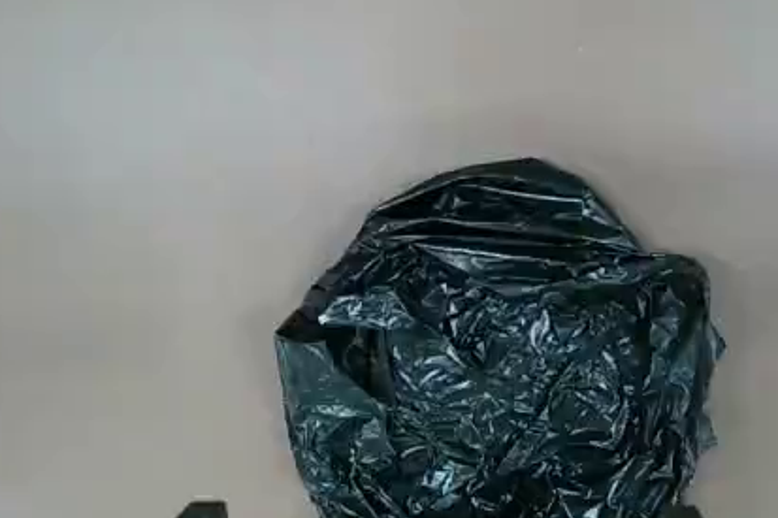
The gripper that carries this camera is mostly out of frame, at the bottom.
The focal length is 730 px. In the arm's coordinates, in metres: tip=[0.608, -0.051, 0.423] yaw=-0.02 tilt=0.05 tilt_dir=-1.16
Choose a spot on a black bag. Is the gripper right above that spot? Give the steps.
Black bag: at (498, 368)
Where the gripper would land: (474, 260)
Offset right in the picture ≈ 0.017 m
Offset up in the picture ≈ -0.088 m
Picture right, in the arm's axes = (cos(yaw), sin(yaw)) = (cos(-0.02), sin(-0.02)) = (1.000, -0.020)
Picture up, in the arm's axes = (-sin(yaw), cos(yaw)) = (0.020, 1.000)
Move = offset right × picture right + offset up × picture up = 0.017 × (1.000, -0.020) + (-0.088) × (0.020, 1.000) = (0.015, -0.088) m
Target = tip + move = (0.608, -0.051) + (0.015, -0.088) = (0.623, -0.139) m
Distance to move = √(0.015² + (-0.088)²) = 0.089 m
Lined up (within 0.02 m)? 0.089 ≥ 0.02, so no
